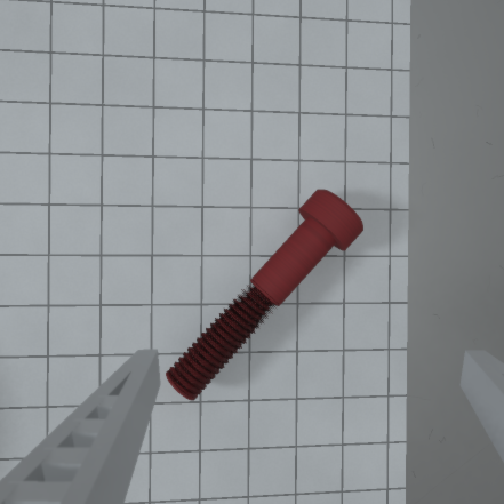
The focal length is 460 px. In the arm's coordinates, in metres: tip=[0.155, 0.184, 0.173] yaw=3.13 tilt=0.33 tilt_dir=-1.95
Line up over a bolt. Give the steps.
Bolt: at (268, 289)
Where the gripper would land: (268, 310)
Error right in the picture: about 0.000 m
Error up in the picture: about 0.009 m
Picture right, in the arm's axes = (cos(yaw), sin(yaw)) = (cos(3.13), sin(3.13)) = (-1.000, 0.012)
Picture up, in the arm's axes = (-sin(yaw), cos(yaw)) = (-0.012, -1.000)
Move = error right * picture right + error up * picture up = 0.000 * (-1.000, 0.012) + 0.009 * (-0.012, -1.000) = (0.000, -0.009) m
New position = tip + move = (0.155, 0.184) + (0.000, -0.009) = (0.155, 0.175) m
Distance to move = sqrt(0.000^2 + (-0.009)^2) = 0.009 m
Lined up before moving (within 0.02 m)? 0.009 < 0.02, so yes
